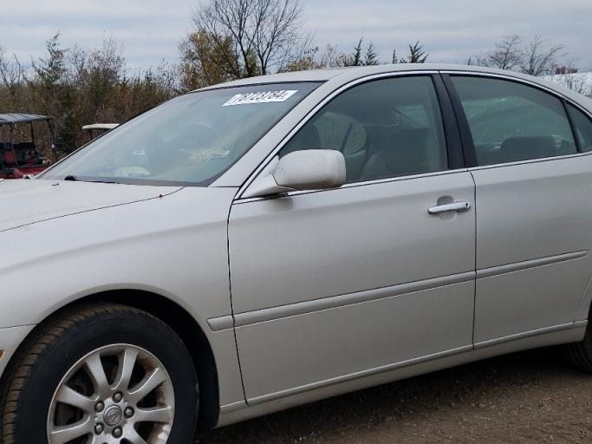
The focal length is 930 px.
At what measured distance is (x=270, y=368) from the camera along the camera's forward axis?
352 centimetres

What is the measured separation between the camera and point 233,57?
30459 mm

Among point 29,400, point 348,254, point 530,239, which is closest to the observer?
point 29,400

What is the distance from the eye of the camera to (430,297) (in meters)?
3.98

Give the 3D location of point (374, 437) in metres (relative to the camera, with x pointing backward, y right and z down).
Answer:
(-4.01, 0.34, 0.93)

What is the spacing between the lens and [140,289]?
3167 millimetres

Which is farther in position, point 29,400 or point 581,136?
point 581,136

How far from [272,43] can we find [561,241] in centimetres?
2682

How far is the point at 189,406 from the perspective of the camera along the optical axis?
10.8 ft

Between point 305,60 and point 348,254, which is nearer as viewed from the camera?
point 348,254

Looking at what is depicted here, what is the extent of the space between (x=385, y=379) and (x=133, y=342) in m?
1.25

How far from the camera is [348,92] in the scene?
4083mm

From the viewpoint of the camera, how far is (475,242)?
413 cm

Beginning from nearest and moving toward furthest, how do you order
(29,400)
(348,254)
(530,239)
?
1. (29,400)
2. (348,254)
3. (530,239)

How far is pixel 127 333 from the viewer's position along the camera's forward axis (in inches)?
123

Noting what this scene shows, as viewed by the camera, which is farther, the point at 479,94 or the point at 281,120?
the point at 479,94

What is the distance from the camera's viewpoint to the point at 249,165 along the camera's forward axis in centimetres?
365

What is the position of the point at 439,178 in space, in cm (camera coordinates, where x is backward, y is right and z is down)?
(-411, 62, -19)

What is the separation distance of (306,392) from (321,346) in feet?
0.64

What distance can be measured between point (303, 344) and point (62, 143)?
21478 millimetres

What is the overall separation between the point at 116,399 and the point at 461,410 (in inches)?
74.8

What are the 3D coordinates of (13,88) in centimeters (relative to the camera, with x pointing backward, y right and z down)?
(-2542, -773, -366)

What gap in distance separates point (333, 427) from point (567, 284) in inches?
52.5
